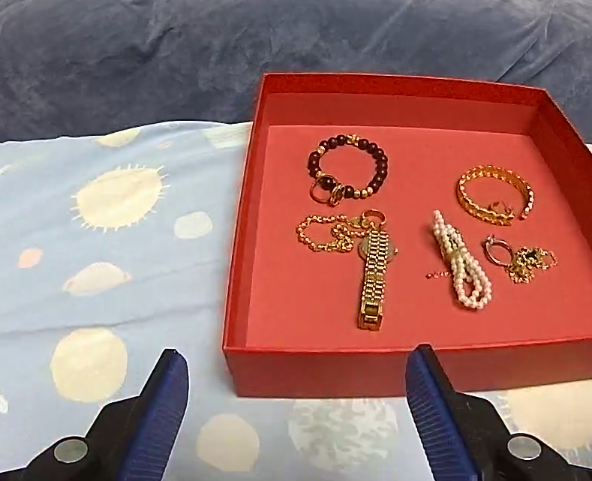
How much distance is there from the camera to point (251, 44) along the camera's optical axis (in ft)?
2.341

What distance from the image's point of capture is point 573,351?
0.620 feet

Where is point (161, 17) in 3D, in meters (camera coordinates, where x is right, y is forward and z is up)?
(-0.225, 0.692, 0.372)

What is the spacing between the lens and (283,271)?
27.4 centimetres

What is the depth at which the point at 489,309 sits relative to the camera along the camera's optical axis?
0.253 meters

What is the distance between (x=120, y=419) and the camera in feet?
0.274

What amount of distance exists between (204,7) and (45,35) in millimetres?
299

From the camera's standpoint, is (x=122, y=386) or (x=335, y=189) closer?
(x=122, y=386)

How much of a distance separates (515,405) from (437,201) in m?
0.154

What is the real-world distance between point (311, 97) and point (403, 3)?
0.456 meters

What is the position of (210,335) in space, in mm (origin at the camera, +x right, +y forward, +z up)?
(-46, 242, -50)

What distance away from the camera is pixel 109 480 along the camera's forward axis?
0.068m

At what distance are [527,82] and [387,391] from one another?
0.725 metres

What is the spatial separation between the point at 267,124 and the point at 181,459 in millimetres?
262

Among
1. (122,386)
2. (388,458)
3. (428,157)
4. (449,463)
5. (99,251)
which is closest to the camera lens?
(449,463)

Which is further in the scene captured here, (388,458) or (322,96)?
(322,96)

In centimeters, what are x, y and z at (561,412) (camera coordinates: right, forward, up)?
(14.2, 20.7, -9.1)

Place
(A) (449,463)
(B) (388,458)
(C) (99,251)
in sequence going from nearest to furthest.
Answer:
1. (A) (449,463)
2. (B) (388,458)
3. (C) (99,251)

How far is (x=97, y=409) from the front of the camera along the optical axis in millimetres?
208

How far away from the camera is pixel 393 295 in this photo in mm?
262

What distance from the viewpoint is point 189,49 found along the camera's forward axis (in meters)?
0.717

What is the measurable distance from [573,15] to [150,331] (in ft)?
2.912

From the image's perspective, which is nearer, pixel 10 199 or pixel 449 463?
pixel 449 463
